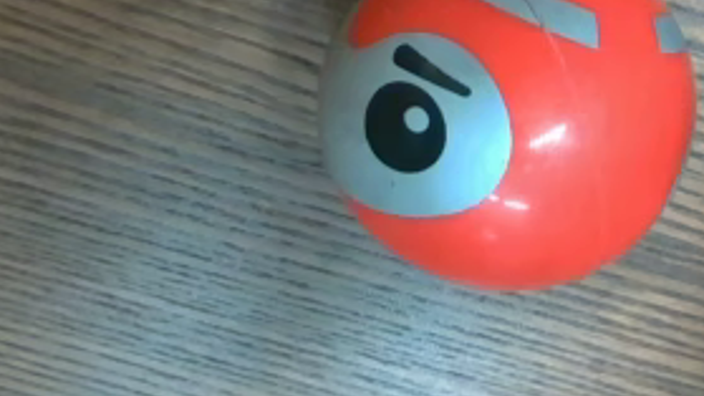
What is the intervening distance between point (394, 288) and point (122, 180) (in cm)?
6.3

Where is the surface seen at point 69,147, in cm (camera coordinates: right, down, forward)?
(-5.9, -1.1, 17.2)

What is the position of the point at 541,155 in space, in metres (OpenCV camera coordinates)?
(0.025, -0.006, 0.107)

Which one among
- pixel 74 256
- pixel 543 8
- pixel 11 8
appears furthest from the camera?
pixel 74 256

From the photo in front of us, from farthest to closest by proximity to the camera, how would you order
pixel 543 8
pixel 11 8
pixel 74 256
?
pixel 74 256, pixel 11 8, pixel 543 8

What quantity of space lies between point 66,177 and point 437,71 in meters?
0.098

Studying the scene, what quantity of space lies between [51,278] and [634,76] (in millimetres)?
135

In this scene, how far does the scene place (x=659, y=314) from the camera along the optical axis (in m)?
0.183

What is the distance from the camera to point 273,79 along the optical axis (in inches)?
6.45

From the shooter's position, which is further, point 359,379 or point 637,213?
point 359,379

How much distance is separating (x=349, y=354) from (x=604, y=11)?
10.8 centimetres

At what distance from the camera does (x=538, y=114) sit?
10.6 cm

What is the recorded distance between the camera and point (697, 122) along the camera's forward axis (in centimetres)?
16.3

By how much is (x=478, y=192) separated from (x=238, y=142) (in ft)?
0.240

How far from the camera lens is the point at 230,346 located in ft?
0.628

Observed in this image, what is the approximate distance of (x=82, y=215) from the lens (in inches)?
7.03

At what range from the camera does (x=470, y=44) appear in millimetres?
108

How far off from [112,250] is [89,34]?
4.9 centimetres

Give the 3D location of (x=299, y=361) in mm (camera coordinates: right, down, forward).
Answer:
(-12, 38, 192)

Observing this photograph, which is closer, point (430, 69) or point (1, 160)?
point (430, 69)

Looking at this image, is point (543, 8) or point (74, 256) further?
point (74, 256)

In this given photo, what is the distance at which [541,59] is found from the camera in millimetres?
106

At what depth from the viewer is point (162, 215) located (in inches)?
7.00
